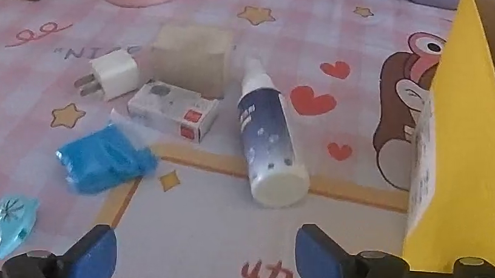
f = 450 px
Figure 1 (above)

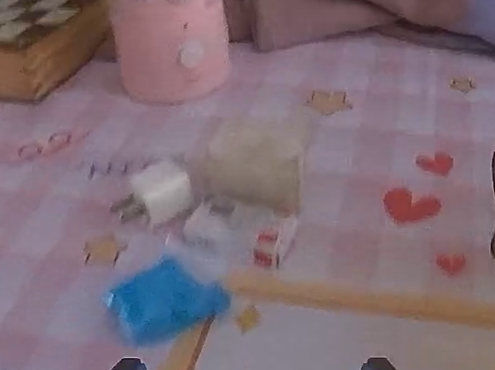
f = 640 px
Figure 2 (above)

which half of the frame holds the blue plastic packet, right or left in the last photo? left
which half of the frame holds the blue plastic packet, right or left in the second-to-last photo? left
